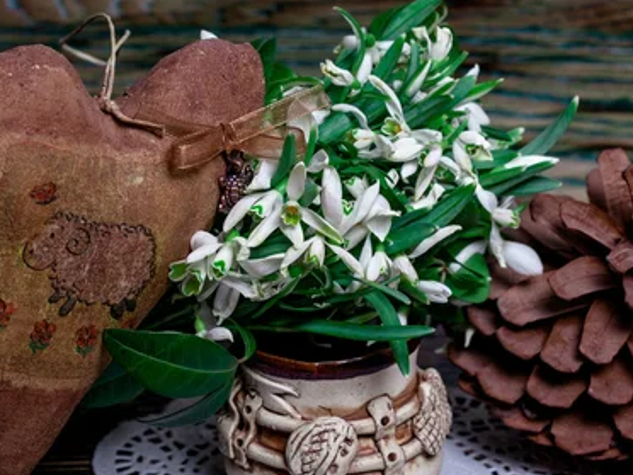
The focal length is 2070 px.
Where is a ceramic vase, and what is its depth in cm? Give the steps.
Pixel: (334, 438)
Edge pixels: (218, 441), (448, 431)
Size in pixels = sqrt((448 - 218)**2 + (441 - 431)**2) = 230 px
Actual size ~ 6.9 cm
Depth = focal length * actual size / size in pixels = 2070 * 6.9 / 230 = 62.1 cm
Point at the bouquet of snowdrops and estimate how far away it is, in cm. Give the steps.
Pixel: (347, 217)
Edge pixels: (85, 404), (497, 84)
Size in pixels = sqrt((497 - 85)**2 + (404 - 84)**2) = 522 px
Actual size ~ 15.4 cm
Depth = focal length * actual size / size in pixels = 2070 * 15.4 / 522 = 61.1 cm
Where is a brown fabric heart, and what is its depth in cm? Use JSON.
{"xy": [45, 259], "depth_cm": 58.8}
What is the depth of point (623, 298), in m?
0.638
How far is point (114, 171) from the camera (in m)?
0.589
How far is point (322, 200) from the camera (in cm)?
59.4
